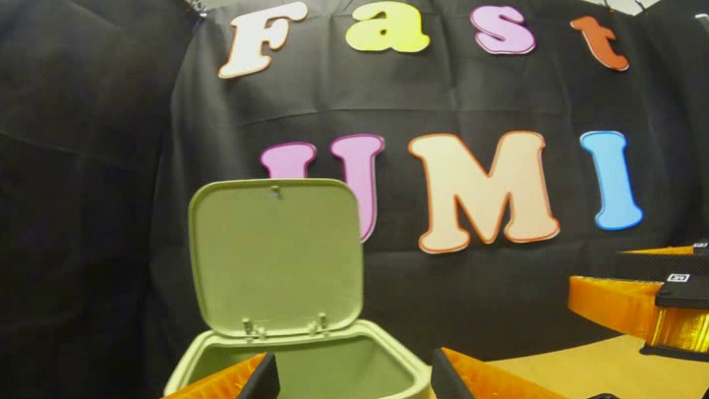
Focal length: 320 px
How much distance separates the camera from point [339, 280] in metres? Tell me briefly.
0.357 m or so.
Is it point [142, 381] or point [463, 27] that's closer to the camera? Tell me briefly.
Point [142, 381], it seems.
Depth reading at point [514, 206] in metres? Tell me briefly.
0.658 m or so.
Please report the distance between the lens and point [112, 348]. Answer in metres. Tell me briefly.
Looks like 0.493 m.
Give the 3D distance separating point [514, 206] and point [339, 280]. Answer in metres. Answer in a sentence.
They're about 0.498 m apart.
If you measured straight from point [463, 27] to point [282, 98] with a ruler, what would you get in metres? Tell me briefly.
About 0.560 m.
Tell me the distance from the viewpoint to point [144, 341]. Answer in metres. Tell me briefly.
0.640 m from the camera.
